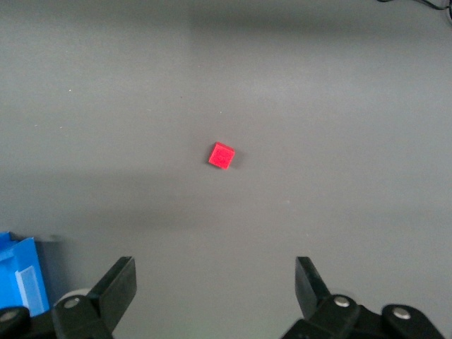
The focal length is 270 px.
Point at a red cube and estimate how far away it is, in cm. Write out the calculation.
Pixel: (222, 155)
Edges: (217, 166), (226, 145)
Size in pixels = sqrt((226 - 217)^2 + (166 - 145)^2) = 23 px
Physical size: about 4.1 cm
Distance = focal length * physical size / size in pixels = 270 * 4.1 / 23 = 48.1 cm
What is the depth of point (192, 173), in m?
0.529
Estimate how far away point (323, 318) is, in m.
0.095
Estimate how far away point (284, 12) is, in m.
0.476
